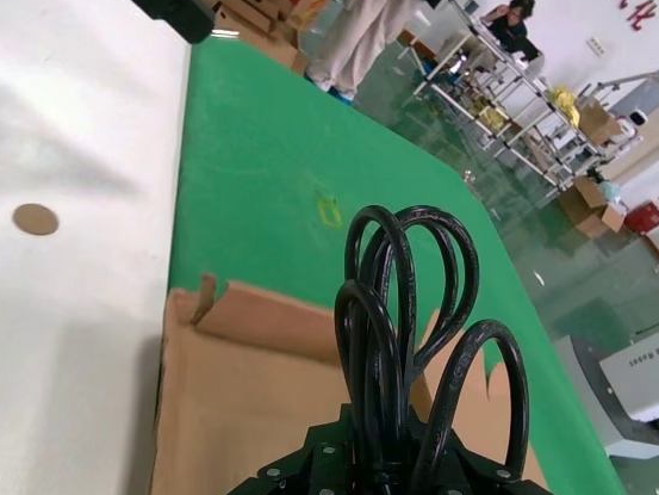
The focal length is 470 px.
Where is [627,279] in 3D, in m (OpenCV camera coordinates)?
(3.132, 0.339, 4.757)

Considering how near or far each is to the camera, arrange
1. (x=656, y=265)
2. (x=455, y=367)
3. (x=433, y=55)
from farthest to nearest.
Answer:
(x=656, y=265)
(x=433, y=55)
(x=455, y=367)

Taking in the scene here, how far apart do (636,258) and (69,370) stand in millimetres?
6680

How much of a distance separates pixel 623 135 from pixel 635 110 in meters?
0.500

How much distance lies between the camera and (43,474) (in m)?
0.233

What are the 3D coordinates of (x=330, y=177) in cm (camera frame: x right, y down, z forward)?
(0.2, -8.8, 59.0)

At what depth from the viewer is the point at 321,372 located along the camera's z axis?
0.377m

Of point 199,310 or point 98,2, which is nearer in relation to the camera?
point 199,310

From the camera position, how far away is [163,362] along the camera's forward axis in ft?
0.831

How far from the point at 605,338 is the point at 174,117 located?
3675 mm

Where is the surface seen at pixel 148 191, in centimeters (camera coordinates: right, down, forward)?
(-15.0, -4.6, 39.1)

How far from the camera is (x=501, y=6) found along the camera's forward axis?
173.67 inches

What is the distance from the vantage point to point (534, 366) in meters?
0.625

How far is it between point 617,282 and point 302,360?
5.004 metres

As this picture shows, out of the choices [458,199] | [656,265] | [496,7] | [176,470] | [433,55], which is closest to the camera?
[176,470]

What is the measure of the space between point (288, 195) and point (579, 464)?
472 millimetres

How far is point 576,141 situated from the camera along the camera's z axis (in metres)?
4.895

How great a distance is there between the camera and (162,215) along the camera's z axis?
384mm

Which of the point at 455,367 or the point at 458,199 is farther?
the point at 458,199

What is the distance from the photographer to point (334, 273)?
1.557 feet

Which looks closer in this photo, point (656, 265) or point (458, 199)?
point (458, 199)

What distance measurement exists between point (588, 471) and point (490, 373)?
17.2 centimetres

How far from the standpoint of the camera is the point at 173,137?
17.86 inches
